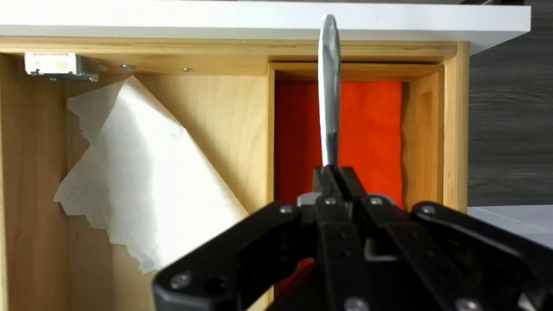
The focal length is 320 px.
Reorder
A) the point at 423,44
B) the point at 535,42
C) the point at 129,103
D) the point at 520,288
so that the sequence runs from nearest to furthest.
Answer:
1. the point at 520,288
2. the point at 423,44
3. the point at 129,103
4. the point at 535,42

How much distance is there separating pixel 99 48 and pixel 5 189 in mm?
132

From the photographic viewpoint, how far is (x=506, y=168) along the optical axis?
3.653 ft

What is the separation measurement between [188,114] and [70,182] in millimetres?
133

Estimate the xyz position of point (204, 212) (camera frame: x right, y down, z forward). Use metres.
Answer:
(-0.074, 0.057, 0.322)

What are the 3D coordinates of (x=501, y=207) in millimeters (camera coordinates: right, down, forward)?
(765, 174, 1083)

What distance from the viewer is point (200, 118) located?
327 mm

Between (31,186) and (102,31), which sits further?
(31,186)

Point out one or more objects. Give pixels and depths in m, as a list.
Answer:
- fork (329, 87): 0.159 m
- drawer (456, 130): 0.259 m

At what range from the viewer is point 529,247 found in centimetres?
9.9

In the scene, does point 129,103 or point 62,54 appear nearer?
point 62,54

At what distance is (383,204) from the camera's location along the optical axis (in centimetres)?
12.6

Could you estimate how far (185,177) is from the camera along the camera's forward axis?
0.32m

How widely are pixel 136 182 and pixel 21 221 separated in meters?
0.10

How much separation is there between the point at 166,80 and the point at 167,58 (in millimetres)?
62

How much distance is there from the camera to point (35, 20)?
0.22 metres

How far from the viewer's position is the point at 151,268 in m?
0.33

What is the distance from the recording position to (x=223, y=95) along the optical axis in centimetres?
32.7
